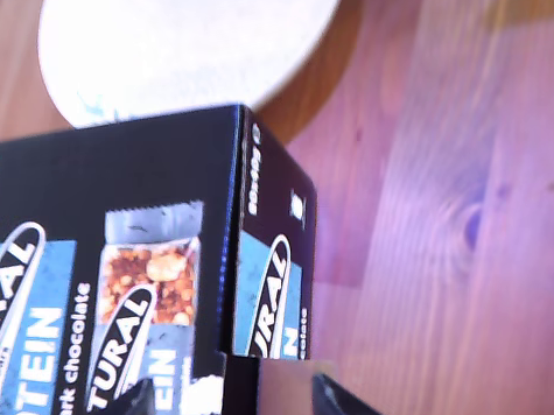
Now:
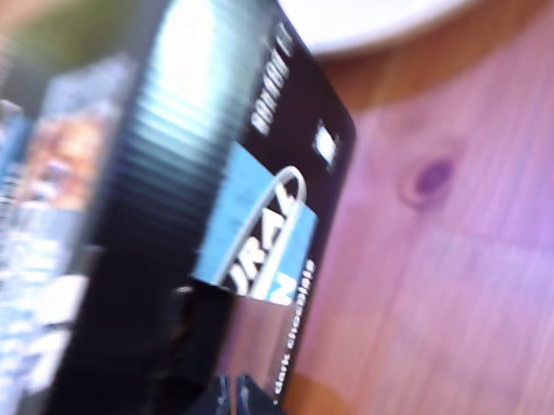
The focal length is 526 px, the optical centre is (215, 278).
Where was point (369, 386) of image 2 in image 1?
hidden
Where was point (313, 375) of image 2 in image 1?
hidden
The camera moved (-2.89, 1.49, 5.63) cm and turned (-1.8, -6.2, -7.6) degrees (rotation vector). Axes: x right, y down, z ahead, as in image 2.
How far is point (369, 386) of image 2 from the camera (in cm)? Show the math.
In image 1: hidden, so can't triangulate
Depth by eye ≈ 20.8 cm
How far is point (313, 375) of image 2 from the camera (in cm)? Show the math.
In image 1: hidden, so can't triangulate
Depth by eye ≈ 22.1 cm
